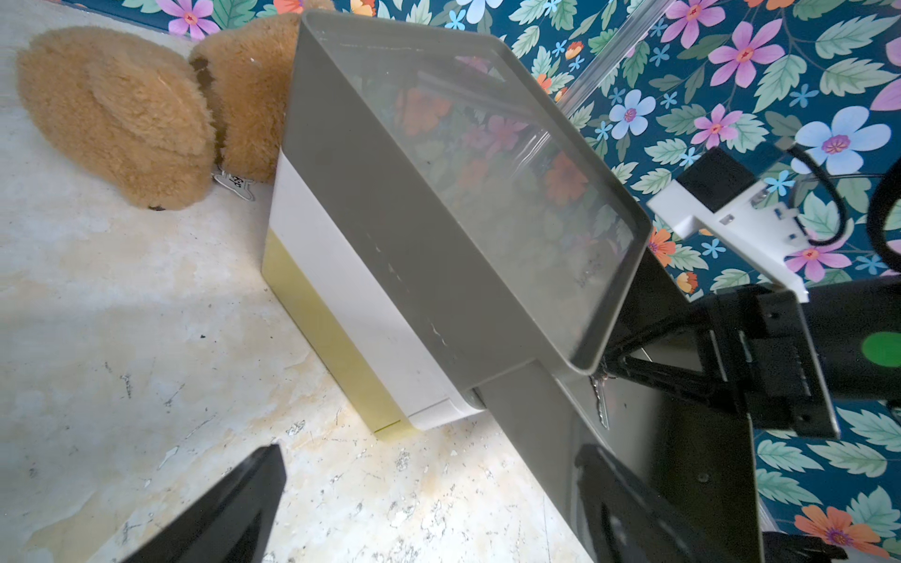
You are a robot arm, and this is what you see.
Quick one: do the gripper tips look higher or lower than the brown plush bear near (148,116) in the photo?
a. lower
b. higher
a.
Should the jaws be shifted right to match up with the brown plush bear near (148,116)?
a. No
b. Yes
a.
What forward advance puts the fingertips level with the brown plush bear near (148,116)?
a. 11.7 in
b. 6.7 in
b.
